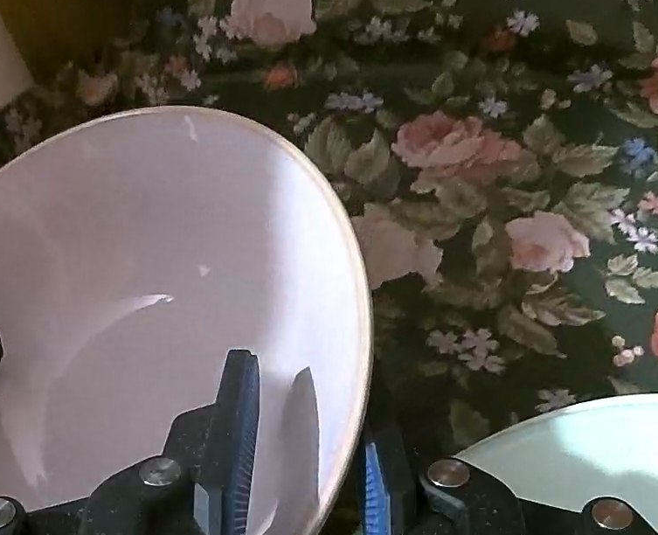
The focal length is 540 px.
Which is further off, the surface at (42, 460) or the surface at (403, 516)? Answer: the surface at (42, 460)
Looking at this photo, what's the depth of the surface at (171, 294)? Answer: 0.171 m
Give the 3D distance separating the surface at (492, 269) and the surface at (499, 403). Answer: 0.058 m
Quick check: how far is the surface at (328, 190) from the surface at (403, 516)? Answer: 0.074 m
Check which of the surface at (492, 269) and the surface at (328, 190) is farther from the camera. Answer: the surface at (492, 269)
